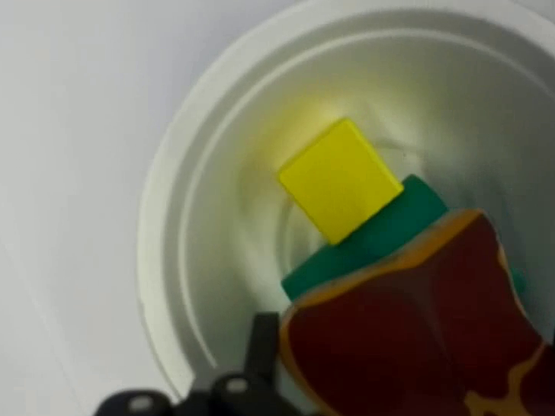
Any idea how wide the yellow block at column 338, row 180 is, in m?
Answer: Best guess: 0.031 meters.
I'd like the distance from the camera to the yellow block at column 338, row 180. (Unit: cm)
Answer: It's 18.9 centimeters away.
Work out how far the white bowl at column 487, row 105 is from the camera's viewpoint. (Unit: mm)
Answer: The white bowl at column 487, row 105 sits about 184 millimeters away.
